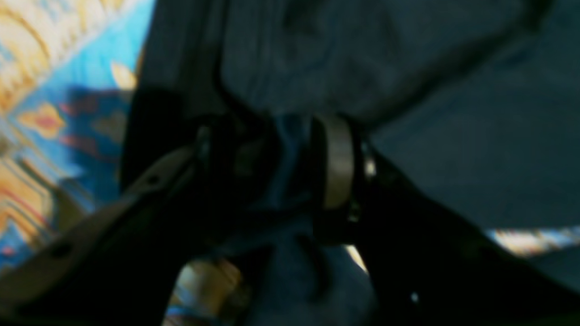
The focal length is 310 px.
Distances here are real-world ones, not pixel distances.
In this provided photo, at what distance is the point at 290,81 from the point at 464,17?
0.082 metres

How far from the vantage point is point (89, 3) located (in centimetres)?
11.2

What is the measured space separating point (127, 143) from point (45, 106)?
0.034 meters

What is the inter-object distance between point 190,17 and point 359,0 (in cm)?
6.9

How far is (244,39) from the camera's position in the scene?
120 millimetres

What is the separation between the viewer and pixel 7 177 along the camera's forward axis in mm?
121

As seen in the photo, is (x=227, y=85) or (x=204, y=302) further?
(x=204, y=302)

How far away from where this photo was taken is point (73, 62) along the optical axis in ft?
0.380

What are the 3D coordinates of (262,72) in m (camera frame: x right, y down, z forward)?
(-0.011, -0.037, 0.124)

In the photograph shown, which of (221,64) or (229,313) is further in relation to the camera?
(229,313)

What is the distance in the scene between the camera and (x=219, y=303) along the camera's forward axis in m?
0.151

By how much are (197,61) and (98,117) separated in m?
0.047

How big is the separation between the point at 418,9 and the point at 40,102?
159mm

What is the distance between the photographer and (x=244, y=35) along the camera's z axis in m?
0.120

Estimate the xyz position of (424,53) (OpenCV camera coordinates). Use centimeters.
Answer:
(5.9, -4.8, 13.4)

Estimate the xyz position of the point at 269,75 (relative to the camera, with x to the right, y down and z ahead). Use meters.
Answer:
(-0.009, -0.036, 0.125)

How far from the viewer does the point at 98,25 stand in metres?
0.115

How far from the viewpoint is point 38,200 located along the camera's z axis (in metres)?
0.125

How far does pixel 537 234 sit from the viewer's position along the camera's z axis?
0.168m

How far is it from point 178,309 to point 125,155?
8.0 cm

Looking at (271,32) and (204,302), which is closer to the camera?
(271,32)
